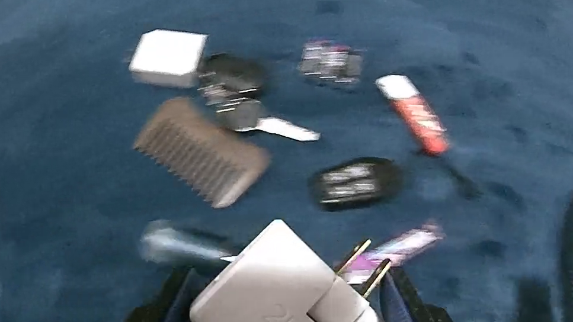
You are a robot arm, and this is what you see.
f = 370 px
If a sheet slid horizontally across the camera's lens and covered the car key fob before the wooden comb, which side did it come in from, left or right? right
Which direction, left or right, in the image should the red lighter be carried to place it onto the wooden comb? left
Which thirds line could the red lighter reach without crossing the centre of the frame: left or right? right
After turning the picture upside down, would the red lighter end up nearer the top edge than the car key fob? no
